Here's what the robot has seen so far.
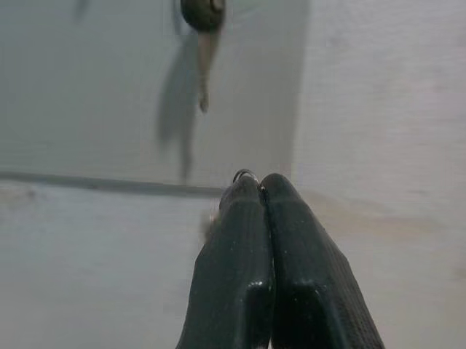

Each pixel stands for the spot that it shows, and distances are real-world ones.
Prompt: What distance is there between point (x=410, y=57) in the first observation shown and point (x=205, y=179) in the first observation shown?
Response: ~15.8 cm.

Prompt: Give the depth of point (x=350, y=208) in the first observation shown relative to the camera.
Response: ~22.6 cm.

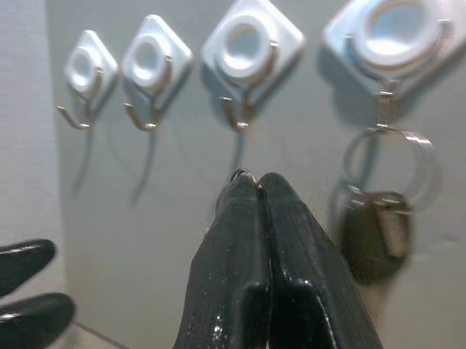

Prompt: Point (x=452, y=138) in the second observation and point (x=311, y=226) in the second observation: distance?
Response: ~7.6 cm.

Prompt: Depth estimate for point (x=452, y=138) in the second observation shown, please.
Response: ~10.6 cm.

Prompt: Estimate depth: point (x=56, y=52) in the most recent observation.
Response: ~22.2 cm.

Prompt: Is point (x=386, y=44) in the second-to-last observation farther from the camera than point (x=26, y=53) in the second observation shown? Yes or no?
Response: No.

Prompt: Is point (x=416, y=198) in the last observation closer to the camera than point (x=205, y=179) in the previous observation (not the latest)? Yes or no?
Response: Yes.

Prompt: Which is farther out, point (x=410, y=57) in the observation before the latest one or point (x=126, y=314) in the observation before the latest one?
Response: Point (x=126, y=314) in the observation before the latest one.

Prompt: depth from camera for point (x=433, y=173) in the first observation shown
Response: ~21.2 cm.

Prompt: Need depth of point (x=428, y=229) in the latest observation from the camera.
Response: ~11.3 cm.

